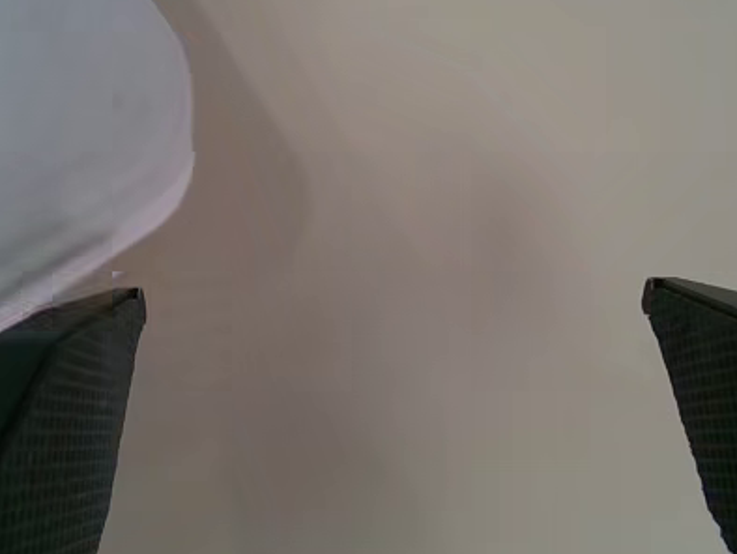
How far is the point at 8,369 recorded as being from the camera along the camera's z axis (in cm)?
6.8

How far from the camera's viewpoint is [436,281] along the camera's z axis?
12.9cm

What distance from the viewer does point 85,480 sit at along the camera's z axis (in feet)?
0.254

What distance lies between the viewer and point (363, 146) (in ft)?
0.433

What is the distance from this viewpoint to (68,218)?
103mm

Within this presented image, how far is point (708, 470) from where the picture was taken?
0.296 ft

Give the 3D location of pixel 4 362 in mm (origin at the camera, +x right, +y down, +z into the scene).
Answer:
(-34, 8, 69)

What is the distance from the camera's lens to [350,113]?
133 millimetres

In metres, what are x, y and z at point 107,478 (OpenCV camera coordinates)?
(-0.030, 0.023, 0.086)

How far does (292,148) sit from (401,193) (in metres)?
0.021

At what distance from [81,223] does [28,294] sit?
12 mm

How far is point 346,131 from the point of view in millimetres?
132

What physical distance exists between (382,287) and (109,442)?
0.178ft

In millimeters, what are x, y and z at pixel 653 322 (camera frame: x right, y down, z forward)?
(39, 6, 103)

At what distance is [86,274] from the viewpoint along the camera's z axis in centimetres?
10.5
